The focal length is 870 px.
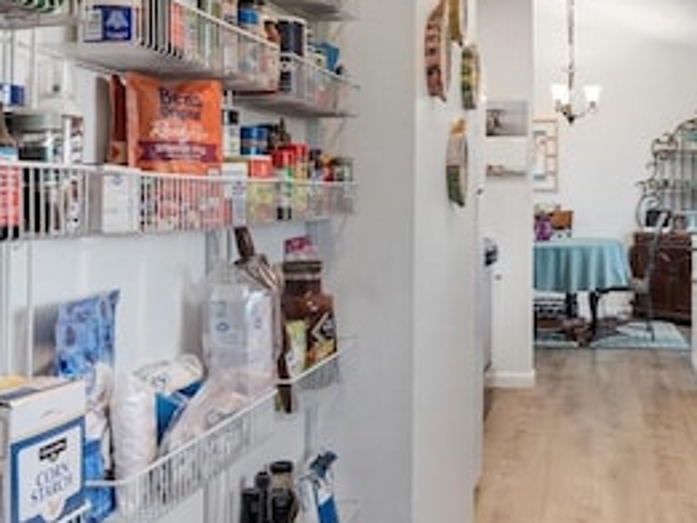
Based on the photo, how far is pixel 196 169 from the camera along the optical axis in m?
1.24

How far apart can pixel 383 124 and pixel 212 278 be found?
0.59 metres

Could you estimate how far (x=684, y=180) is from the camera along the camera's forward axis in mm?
8491

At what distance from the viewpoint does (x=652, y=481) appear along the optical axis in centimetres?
379

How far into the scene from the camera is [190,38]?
1.20m

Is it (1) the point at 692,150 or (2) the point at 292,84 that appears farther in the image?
(1) the point at 692,150

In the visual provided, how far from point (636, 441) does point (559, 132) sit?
17.4 ft

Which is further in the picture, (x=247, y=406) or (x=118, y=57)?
(x=247, y=406)

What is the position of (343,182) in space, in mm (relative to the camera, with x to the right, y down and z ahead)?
(-6, -167, 1855)

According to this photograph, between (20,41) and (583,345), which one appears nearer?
(20,41)

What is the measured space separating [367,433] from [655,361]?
494 cm

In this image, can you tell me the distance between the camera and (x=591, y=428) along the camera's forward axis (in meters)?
4.66

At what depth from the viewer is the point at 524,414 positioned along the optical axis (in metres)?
4.98

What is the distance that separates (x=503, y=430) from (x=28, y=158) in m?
4.05

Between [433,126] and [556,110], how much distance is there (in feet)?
23.8

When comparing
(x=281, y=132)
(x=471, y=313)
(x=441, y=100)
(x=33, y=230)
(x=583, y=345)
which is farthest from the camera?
(x=583, y=345)

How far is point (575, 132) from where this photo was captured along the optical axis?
9.09 m

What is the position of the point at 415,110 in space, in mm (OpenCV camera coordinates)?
(149, -331, 1899)

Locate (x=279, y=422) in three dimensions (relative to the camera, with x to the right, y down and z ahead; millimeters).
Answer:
(-133, 330, 1872)

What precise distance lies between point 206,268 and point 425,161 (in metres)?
0.69

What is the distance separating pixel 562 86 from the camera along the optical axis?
8523 millimetres

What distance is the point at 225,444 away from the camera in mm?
1336

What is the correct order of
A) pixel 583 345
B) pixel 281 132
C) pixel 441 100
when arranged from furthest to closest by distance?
1. pixel 583 345
2. pixel 441 100
3. pixel 281 132
